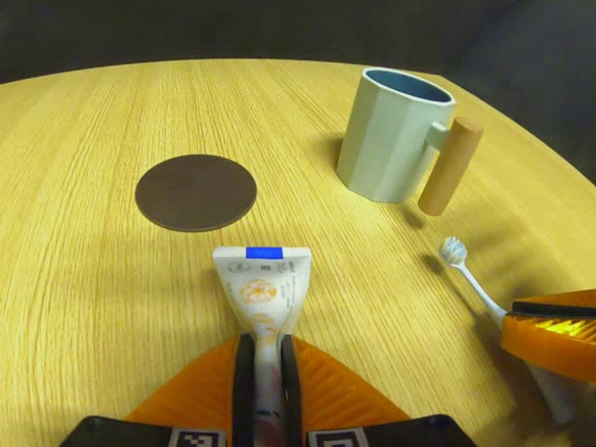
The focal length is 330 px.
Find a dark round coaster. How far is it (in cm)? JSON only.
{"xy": [195, 192], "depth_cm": 25.2}
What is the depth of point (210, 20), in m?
0.433
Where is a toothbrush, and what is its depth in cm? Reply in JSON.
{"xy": [454, 252], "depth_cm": 19.0}
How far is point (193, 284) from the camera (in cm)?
19.4
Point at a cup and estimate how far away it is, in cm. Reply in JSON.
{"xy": [403, 126], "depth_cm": 20.6}
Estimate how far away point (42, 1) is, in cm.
31.2
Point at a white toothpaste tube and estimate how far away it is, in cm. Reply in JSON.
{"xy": [262, 272], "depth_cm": 15.0}
